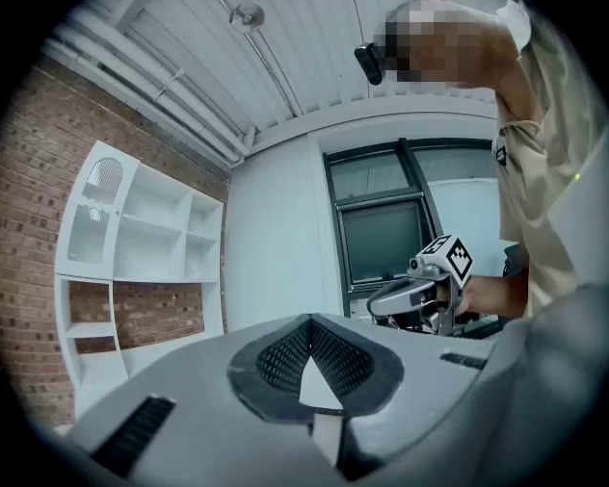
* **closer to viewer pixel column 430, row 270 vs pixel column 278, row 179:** pixel column 430, row 270
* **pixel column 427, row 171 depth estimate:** 1.18 meters
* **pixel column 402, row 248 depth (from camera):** 1.23 meters
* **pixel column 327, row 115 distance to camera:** 1.25 meters
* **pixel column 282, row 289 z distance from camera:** 1.17 meters
